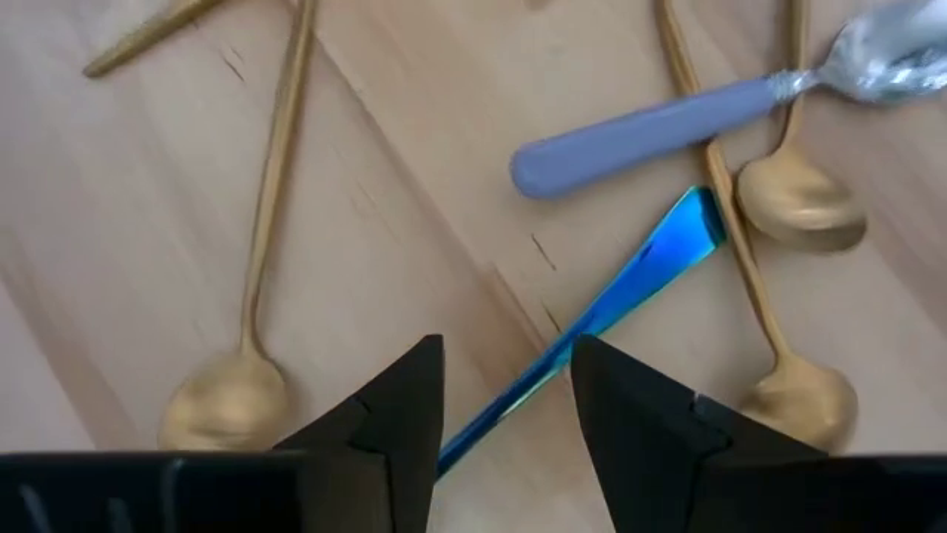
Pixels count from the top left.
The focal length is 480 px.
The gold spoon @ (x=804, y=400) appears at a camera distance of 143 mm.
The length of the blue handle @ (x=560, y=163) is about 88 mm.
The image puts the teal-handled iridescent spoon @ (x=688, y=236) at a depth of 156 mm.
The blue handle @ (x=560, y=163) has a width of 15 mm.
